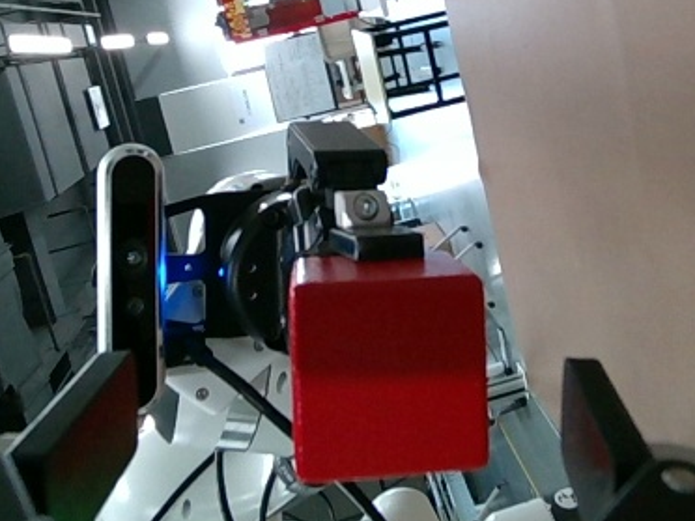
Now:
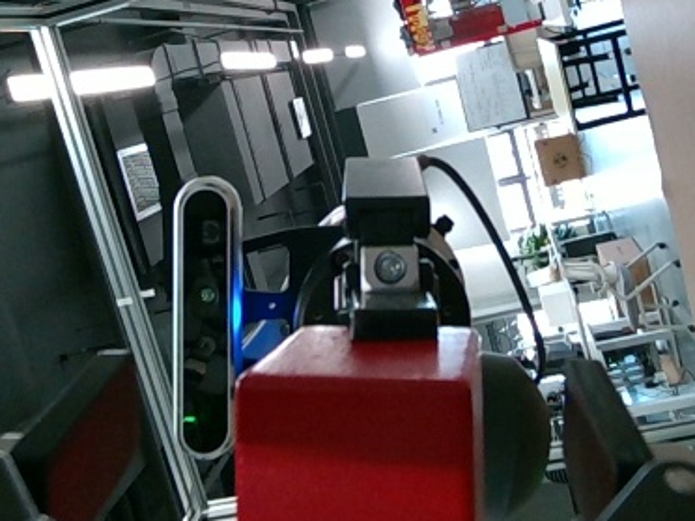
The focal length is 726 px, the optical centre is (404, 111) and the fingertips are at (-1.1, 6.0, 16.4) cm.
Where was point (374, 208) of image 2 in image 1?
[340, 159]
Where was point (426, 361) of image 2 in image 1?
[423, 272]
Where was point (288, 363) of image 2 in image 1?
[321, 276]
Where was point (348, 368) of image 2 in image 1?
[370, 278]
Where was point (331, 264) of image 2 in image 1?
[261, 221]
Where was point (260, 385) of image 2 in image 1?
[313, 292]
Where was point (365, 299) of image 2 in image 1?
[350, 233]
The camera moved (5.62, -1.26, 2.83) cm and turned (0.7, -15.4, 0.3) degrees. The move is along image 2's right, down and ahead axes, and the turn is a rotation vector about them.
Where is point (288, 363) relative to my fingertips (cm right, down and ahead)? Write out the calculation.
Match in image 1: (321, 276)
Lens distortion: small
Without the rotation = (321, 276) rotated by (-0.7, 15.4, -0.3) degrees = (518, 286)
Parallax in x = 518 − 288 = 230 px
Pixels from centre = 518 − 404 = 114 px
Depth = (focal length × move right − pixels from centre × move ahead) / parallax = (726 × 5.62 − 114 × 2.83) / 230 = (4080.12 − 322.62) / 230 = 3757.5 / 230 = 16.3 cm
Right of the camera = (x − centre x) × depth / focal length = (288 − 404) × 16.3 / 726 = -2.6 cm
Down from the camera = (y − centre y) × depth / focal length = (363 − 111) × 16.3 / 726 = 5.7 cm
From the fingertips = (right, down, depth) − fingertips = (-2.6, 5.7, 16.3) − (-1.1, 6.0, 16.4) = (-1.5, -0.3, -0.1) cm
Between the fingers? yes
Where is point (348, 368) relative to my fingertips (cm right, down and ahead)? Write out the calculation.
Match in image 1: (370, 278)
Lens distortion: small
Without the rotation = (370, 278) rotated by (-0.7, 15.4, -0.3) degrees = (569, 291)
Parallax in x = 569 − 348 = 221 px
Pixels from centre = 569 − 404 = 165 px
Depth = (focal length × move right − pixels from centre × move ahead) / parallax = (726 × 5.62 − 165 × 2.83) / 221 = (4080.12 − 466.95) / 221 = 3613.17 / 221 = 16.3 cm
Right of the camera = (x − centre x) × depth / focal length = (348 − 404) × 16.3 / 726 = -1.3 cm
Down from the camera = (y − centre y) × depth / focal length = (368 − 111) × 16.3 / 726 = 5.8 cm
From the fingertips = (right, down, depth) − fingertips = (-1.3, 5.8, 16.3) − (-1.1, 6.0, 16.4) = (-0.2, -0.2, -0.1) cm
Between the fingers? yes
